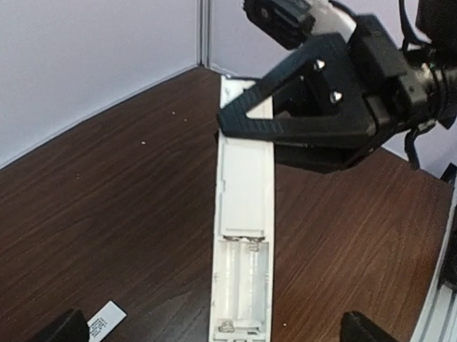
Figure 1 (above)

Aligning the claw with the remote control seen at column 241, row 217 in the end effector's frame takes 1.3 centimeters right and 0.4 centimeters up.
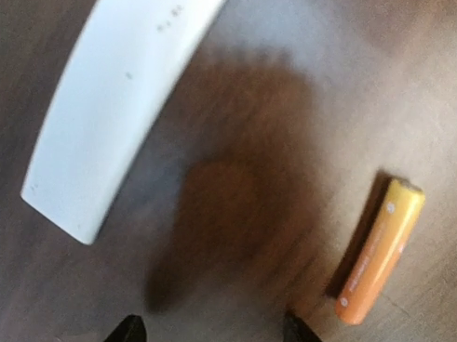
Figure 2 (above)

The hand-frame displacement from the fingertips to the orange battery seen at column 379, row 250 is 4.3 centimeters right, 3.8 centimeters up and 0.5 centimeters back.
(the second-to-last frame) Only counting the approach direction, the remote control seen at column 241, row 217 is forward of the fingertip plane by 6.5 centimeters.
